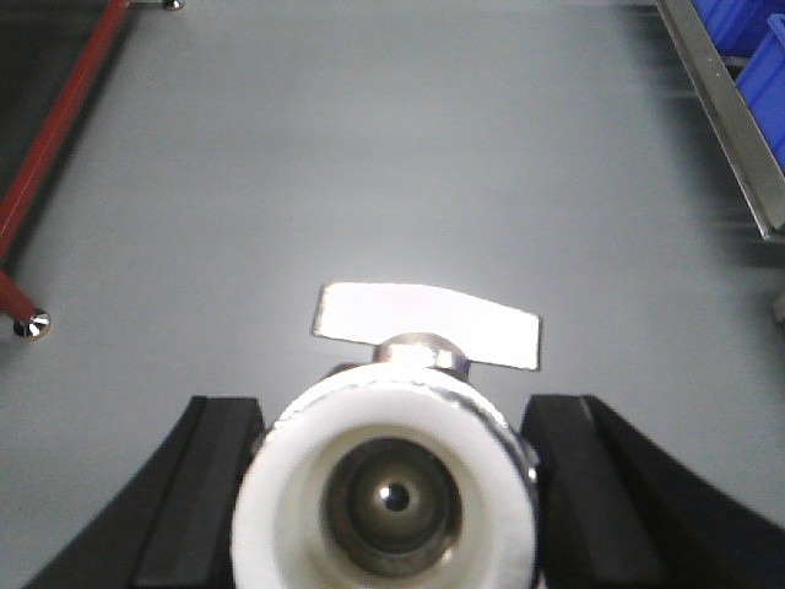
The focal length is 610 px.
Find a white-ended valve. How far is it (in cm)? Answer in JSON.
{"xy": [390, 479], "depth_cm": 11.2}
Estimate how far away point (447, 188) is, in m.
1.573
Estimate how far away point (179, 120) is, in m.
1.746
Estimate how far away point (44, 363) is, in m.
1.342
